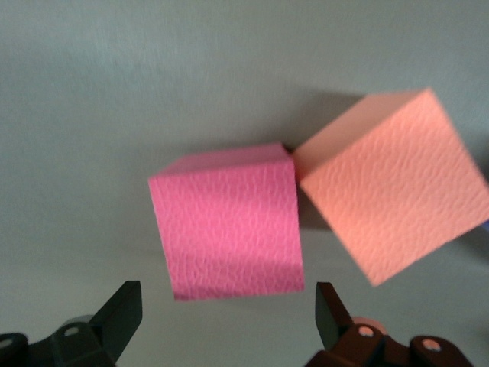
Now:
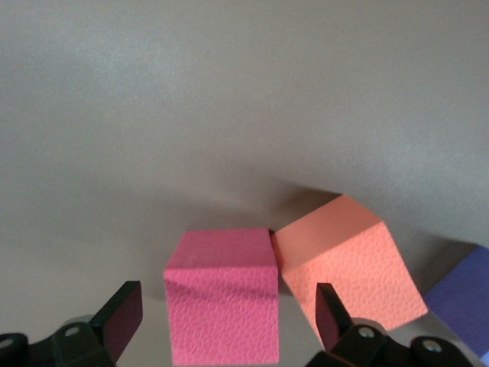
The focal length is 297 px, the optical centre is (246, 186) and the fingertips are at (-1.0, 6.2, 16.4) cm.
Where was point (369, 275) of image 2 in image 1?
[416, 169]
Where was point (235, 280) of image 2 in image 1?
[240, 185]
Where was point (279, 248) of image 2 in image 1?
[296, 158]
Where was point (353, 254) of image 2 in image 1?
[391, 141]
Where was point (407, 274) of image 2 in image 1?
[469, 160]
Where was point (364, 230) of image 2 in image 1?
[403, 105]
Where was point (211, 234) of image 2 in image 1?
[212, 153]
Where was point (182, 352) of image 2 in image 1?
[183, 284]
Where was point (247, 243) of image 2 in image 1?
[255, 153]
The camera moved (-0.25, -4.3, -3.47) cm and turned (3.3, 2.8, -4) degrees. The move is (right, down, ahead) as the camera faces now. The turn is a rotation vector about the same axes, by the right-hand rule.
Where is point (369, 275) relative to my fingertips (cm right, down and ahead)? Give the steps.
Match in image 1: (416, 169)
Lens distortion: small
Corrected for the turn = (416, 169) rotated by (-3.3, -2.8, 4) degrees = (397, 197)
Parallax in y = 197 - 275 = -78 px
Pixels from centre = 197 - 186 = 11 px
Depth = (focal length * move down - pixels from centre * move ahead) / parallax = (297 * (-4.3) - 11 * (-3.47)) / (-78) = (-1277.1 - (-38.17)) / (-78) = -1238.93 / (-78) = 15.9 cm
Right of the camera = (x - centre x) * depth / focal length = (369 - 246) * 15.9 / 297 = 6.6 cm
Down from the camera = (y - centre y) * depth / focal length = (275 - 186) * 15.9 / 297 = 4.8 cm
Offset = (right, down, depth) - fingertips = (6.6, 4.8, 15.9) - (-1.0, 6.2, 16.4) = (7.6, -1.4, -0.5) cm
Would the fingertips close on that exact spot? no
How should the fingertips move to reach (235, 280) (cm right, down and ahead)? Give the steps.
Match in image 1: (240, 185)
Lens distortion: small
Corrected for the turn = (240, 185) rotated by (-3.3, -2.8, 4) degrees = (225, 201)
Parallax in y = 201 - 280 = -79 px
Pixels from centre = 201 - 186 = 15 px
Depth = (focal length * move down - pixels from centre * move ahead) / parallax = (297 * (-4.3) - 15 * (-3.47)) / (-79) = (-1277.1 - (-52.05)) / (-79) = -1225.05 / (-79) = 15.5 cm
Right of the camera = (x - centre x) * depth / focal length = (235 - 246) * 15.5 / 297 = -0.6 cm
Down from the camera = (y - centre y) * depth / focal length = (280 - 186) * 15.5 / 297 = 4.9 cm
Offset = (right, down, depth) - fingertips = (-0.6, 4.9, 15.5) - (-1.0, 6.2, 16.4) = (0.4, -1.3, -0.9) cm
Would the fingertips close on that exact spot? maybe
